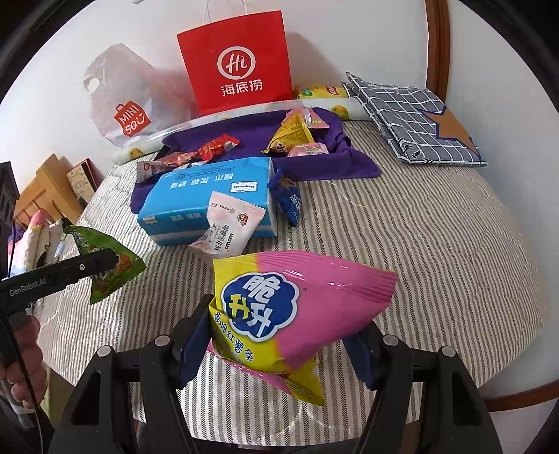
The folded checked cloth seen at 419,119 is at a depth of 34 centimeters.
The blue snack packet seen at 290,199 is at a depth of 23 centimeters.
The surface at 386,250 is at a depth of 21 centimeters.
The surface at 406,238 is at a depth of 21 centimeters.
